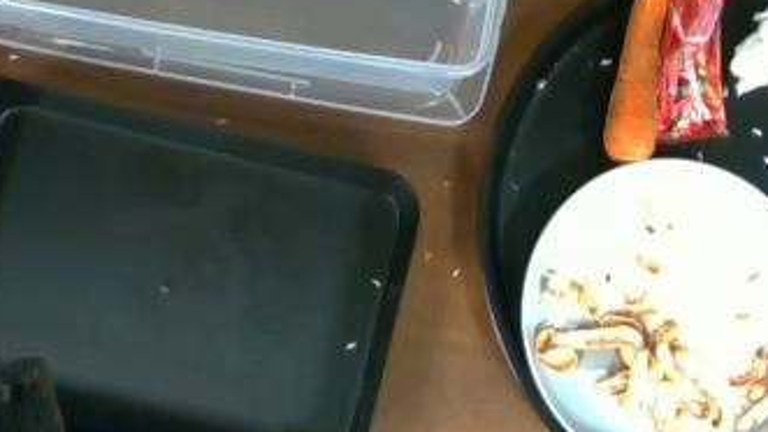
What is the Euclidean distance from the gripper fingertips to the bowl at (736, 235)? (in centimetres)
Roughly 41.5 centimetres.

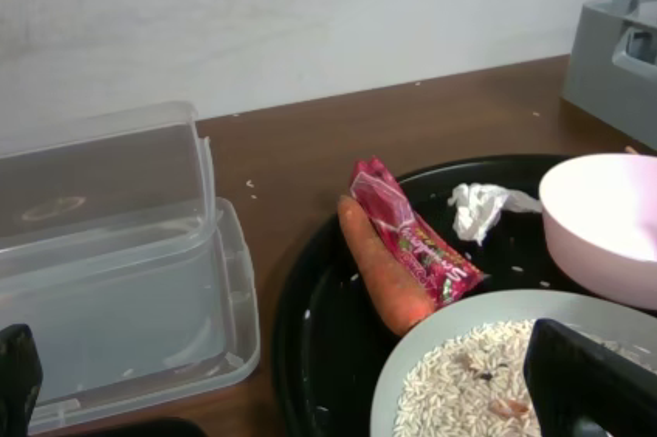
What is the Euclidean distance from the gripper fingertips to the bowl at (651, 223)? (in centimetres)
Roughly 35.6 centimetres.

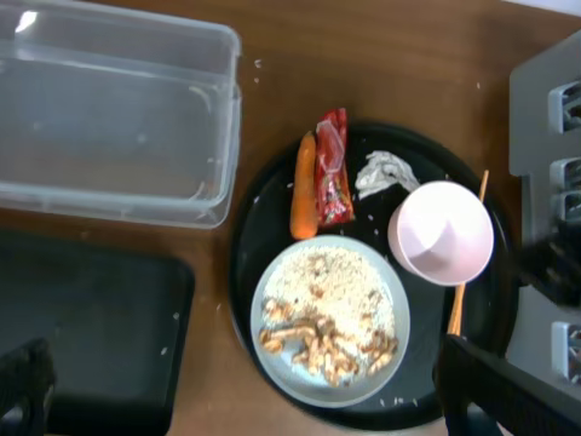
What is the Euclidean distance from the gripper fingertips to the bowl at (308, 388)? (in centimetres)
Roughly 37.5 centimetres.

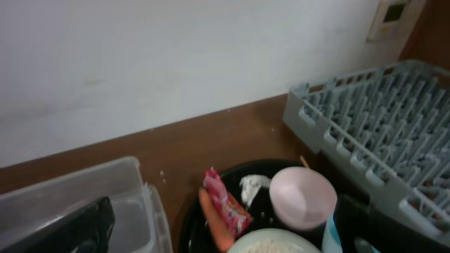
What is the Euclidean distance from the gripper fingertips to the bowl at (304, 197)? (in centimetres)
Roughly 41.1 centimetres.

